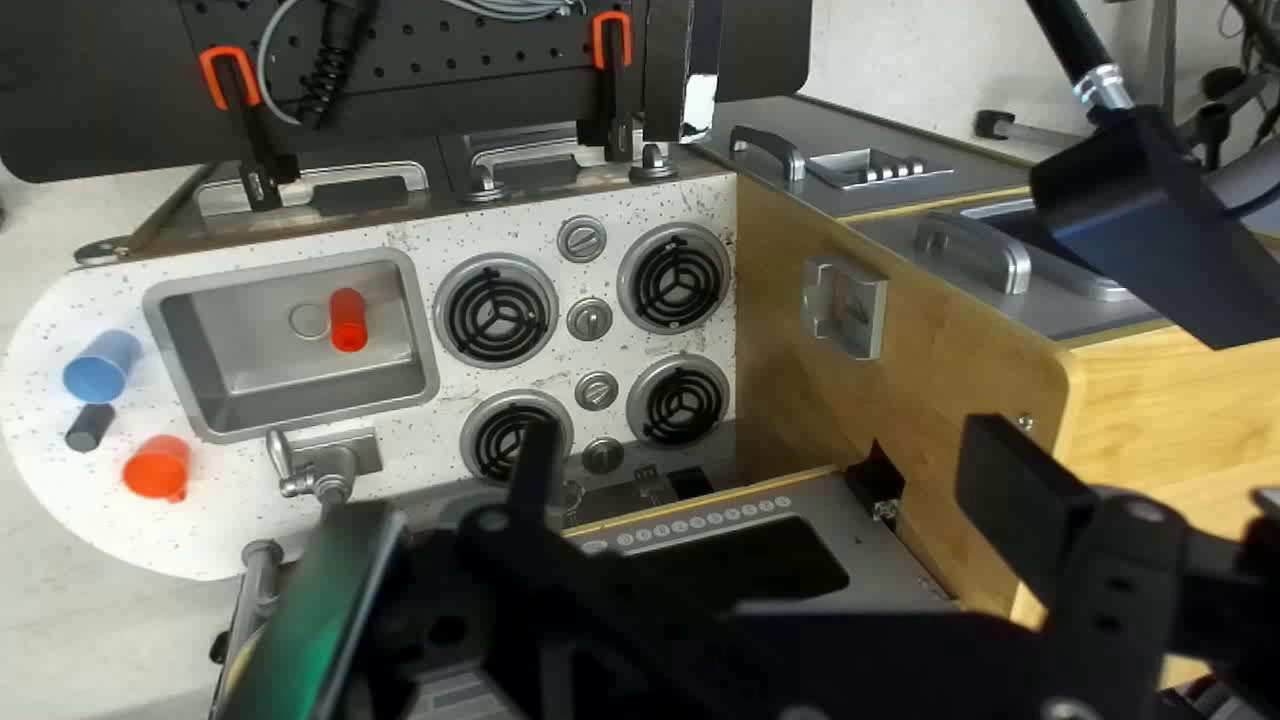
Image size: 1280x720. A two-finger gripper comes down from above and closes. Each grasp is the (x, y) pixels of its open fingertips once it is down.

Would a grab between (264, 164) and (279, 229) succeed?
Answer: No

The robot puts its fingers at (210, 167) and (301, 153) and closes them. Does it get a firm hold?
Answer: Yes

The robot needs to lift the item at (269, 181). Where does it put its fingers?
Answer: [[219, 155], [285, 148]]

